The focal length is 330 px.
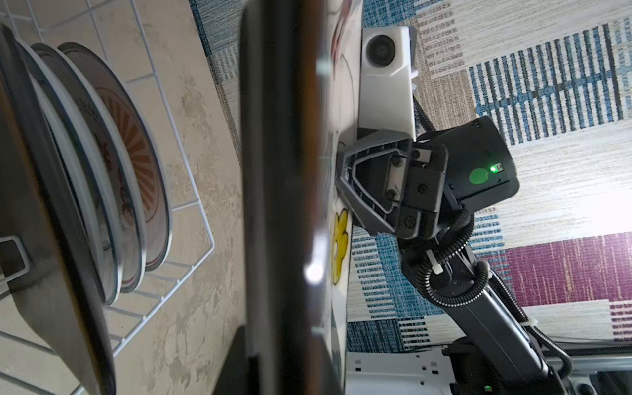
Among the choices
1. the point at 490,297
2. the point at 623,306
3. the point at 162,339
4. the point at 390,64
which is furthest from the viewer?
the point at 623,306

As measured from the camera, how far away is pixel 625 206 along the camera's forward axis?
693 mm

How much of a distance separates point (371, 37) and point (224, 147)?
51.4 cm

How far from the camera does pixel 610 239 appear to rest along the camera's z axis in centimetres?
72.0

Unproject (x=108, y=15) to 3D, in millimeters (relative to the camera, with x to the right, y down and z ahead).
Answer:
(-304, -249, 428)

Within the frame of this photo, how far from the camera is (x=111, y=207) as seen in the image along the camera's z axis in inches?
7.24

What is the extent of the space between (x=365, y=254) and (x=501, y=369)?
1.295ft

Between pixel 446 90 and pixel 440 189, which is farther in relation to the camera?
pixel 446 90

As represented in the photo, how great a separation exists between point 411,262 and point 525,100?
48.9 cm

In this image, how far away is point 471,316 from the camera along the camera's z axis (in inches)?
15.92

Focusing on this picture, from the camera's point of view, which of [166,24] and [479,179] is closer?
[479,179]

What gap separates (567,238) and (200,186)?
72.5cm

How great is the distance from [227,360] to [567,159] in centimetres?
78.0

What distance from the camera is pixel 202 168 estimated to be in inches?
23.65

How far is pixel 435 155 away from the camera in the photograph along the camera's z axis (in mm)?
247

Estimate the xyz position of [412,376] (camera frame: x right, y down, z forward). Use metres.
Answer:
(0.128, 0.227, 0.509)

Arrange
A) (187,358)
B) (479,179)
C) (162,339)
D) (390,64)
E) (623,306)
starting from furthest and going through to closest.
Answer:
1. (623,306)
2. (187,358)
3. (162,339)
4. (479,179)
5. (390,64)

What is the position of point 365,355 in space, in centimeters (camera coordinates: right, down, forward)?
(7.1, 22.6, 56.2)

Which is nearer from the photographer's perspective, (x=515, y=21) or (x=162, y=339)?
(x=162, y=339)

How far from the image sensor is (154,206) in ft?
0.74

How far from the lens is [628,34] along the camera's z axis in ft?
1.95

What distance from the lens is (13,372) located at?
0.27m

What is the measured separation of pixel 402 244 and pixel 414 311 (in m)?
0.57
